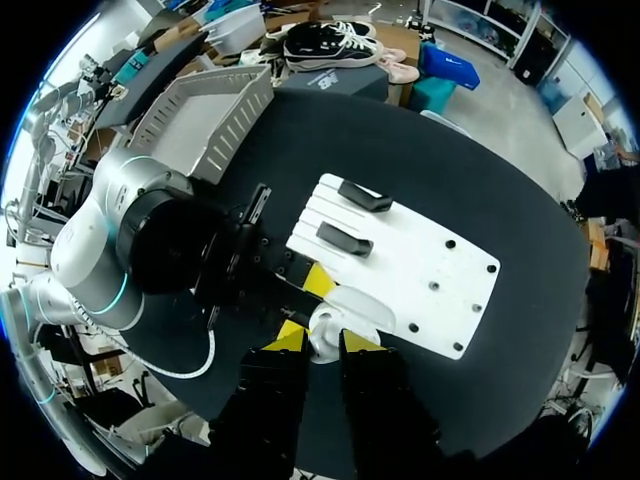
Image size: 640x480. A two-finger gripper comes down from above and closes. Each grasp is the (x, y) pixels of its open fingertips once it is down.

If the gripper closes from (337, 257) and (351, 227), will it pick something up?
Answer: Yes

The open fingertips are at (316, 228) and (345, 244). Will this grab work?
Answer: No

